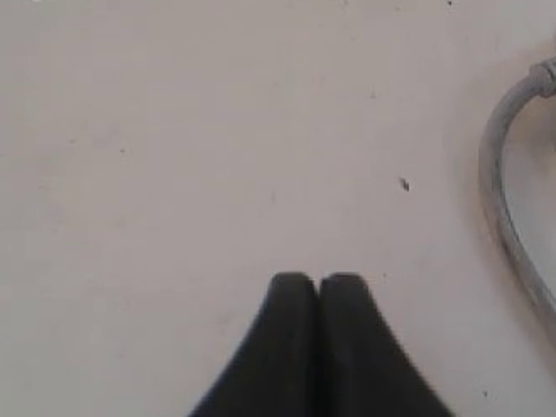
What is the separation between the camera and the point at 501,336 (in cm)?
22.0

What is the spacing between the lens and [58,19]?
10.71 inches

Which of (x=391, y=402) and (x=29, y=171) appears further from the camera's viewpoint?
(x=29, y=171)

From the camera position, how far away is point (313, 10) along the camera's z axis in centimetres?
28.2

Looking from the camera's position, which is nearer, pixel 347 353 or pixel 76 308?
pixel 347 353

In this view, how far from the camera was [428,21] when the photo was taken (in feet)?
0.926

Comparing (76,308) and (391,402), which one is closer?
(391,402)

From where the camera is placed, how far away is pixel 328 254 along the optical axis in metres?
0.230

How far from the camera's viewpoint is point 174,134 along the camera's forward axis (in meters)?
0.249

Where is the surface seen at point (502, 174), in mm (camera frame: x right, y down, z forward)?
(67, -10, 248)

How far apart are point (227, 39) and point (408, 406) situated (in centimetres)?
20.5

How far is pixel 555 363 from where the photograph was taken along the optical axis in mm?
217

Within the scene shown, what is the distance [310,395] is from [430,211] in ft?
0.500

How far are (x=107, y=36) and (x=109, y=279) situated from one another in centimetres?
8.9

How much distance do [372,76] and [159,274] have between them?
0.096 m

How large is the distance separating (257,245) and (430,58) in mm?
93

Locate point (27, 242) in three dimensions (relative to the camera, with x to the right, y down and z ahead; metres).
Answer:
(-0.066, 0.009, 0.226)

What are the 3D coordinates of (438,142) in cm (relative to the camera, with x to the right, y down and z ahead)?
(4.9, -2.0, 25.3)

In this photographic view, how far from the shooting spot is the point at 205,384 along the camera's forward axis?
20.8 cm

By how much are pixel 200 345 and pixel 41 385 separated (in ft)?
0.125

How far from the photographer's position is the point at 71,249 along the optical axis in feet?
0.742
